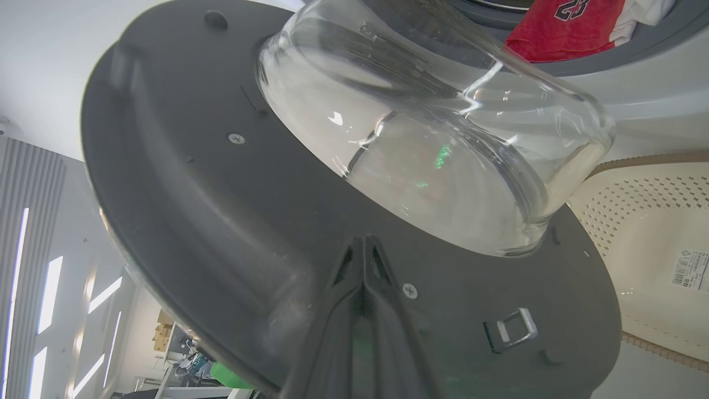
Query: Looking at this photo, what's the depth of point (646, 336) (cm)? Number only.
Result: 36.6
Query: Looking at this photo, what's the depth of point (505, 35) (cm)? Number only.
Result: 32.3
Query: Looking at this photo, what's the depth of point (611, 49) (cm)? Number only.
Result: 24.2
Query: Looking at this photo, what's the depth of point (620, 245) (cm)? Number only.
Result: 42.1
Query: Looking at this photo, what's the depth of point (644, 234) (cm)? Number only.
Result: 40.2
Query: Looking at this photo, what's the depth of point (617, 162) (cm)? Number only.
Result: 36.9
